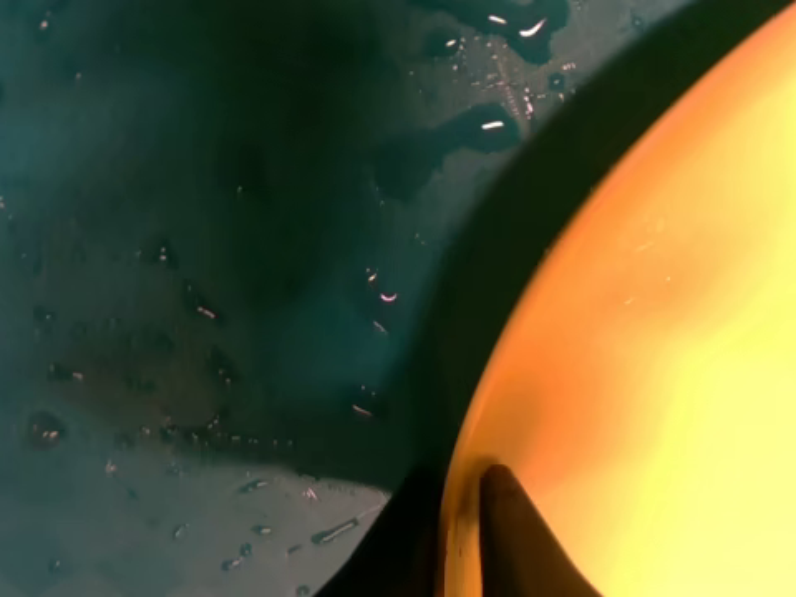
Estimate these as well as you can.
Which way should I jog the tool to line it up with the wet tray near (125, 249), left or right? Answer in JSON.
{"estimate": "left"}
